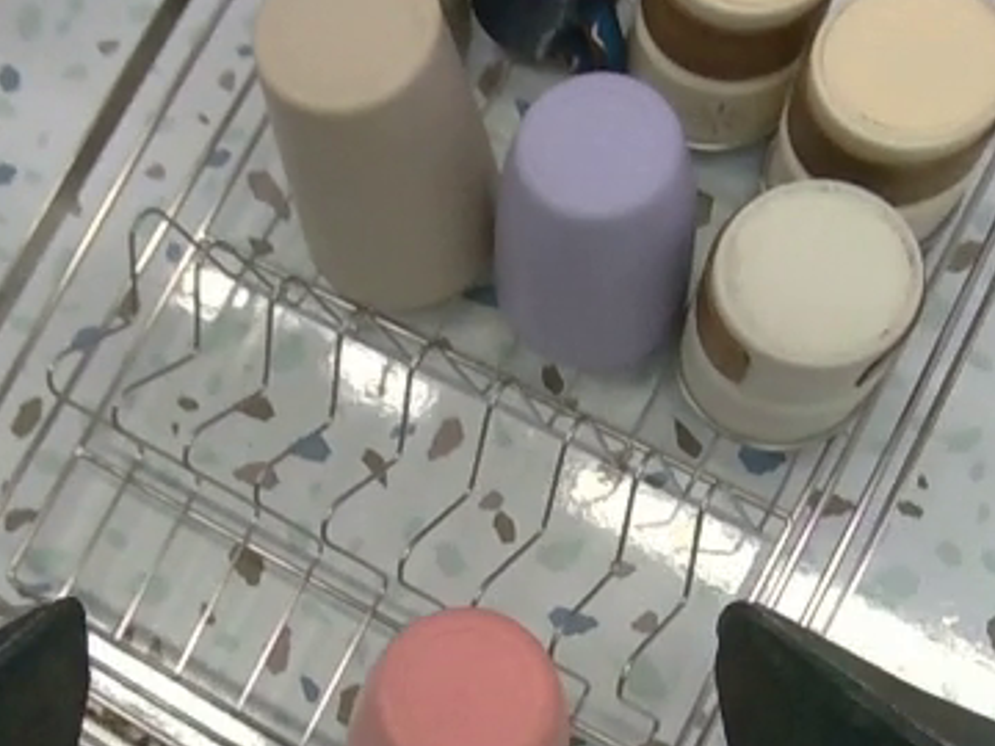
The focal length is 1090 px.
What's the real length of the cream-bottomed cup located at (808, 297), longest dimension? Round it. Answer in a sentence. It's 4 inches long.
Can you estimate how wide the cream-bottomed cup located at (808, 297) actually is? Round it. Tell me briefly. Something like 3 inches.
